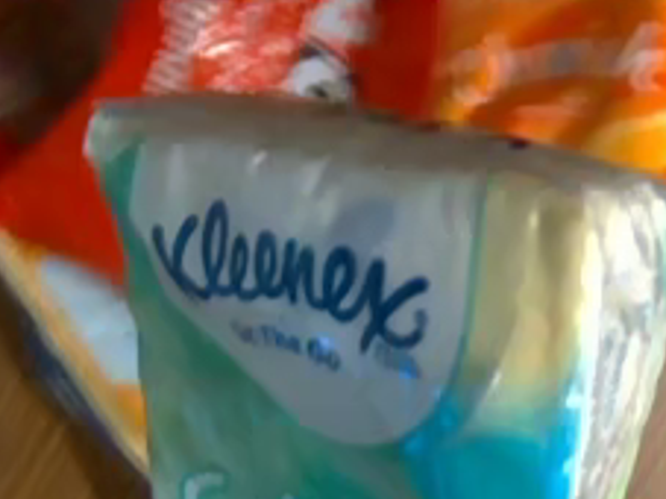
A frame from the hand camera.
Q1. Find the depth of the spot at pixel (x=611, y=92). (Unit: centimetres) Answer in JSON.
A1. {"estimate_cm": 19.4}

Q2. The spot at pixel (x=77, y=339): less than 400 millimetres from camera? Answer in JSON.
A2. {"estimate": true}

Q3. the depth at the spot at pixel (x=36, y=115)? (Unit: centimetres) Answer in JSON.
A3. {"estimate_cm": 20.8}

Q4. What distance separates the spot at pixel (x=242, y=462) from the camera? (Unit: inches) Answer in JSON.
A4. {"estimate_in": 3.6}

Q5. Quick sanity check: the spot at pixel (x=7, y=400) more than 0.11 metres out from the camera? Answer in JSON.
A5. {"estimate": true}

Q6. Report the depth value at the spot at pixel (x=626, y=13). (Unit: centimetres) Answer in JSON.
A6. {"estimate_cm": 19.9}

